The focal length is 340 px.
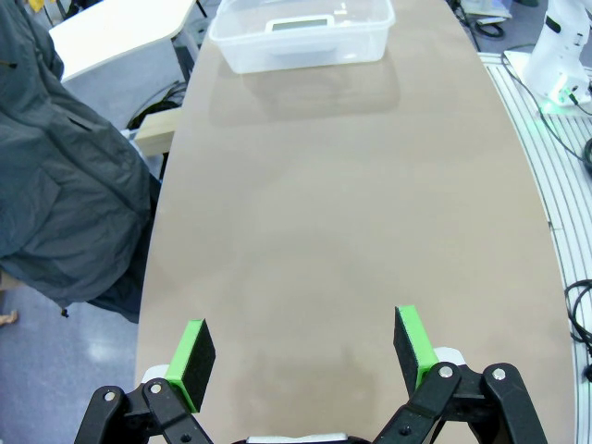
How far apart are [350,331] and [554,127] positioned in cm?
70.2

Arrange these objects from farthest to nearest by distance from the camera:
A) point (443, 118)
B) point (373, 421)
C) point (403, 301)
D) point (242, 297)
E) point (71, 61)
point (71, 61)
point (443, 118)
point (242, 297)
point (403, 301)
point (373, 421)

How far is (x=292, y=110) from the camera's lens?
21.39 inches

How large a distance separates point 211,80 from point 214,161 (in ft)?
0.681

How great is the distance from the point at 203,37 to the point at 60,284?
4.572 ft

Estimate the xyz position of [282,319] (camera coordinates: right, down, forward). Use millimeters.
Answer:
(-19, 114, 406)

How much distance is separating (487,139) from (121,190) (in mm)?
634

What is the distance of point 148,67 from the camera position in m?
2.177

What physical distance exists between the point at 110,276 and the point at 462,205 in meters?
0.600

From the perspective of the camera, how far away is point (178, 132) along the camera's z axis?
563mm

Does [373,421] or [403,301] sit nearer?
[373,421]

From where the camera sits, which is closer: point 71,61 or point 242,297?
point 242,297

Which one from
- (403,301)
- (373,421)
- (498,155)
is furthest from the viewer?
(498,155)

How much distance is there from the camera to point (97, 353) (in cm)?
133.6

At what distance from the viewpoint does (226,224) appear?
47.3cm

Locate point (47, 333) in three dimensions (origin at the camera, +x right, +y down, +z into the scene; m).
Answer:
(-1.377, 0.584, 1.415)

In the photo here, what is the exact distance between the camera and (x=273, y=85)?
1.894 feet

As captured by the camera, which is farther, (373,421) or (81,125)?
(81,125)

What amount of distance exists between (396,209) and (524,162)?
0.241 m

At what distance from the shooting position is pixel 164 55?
219.8cm

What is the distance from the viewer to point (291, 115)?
54.0cm

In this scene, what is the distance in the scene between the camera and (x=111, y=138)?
0.536 metres

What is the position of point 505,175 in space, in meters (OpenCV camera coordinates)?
(0.316, -0.079, 0.441)
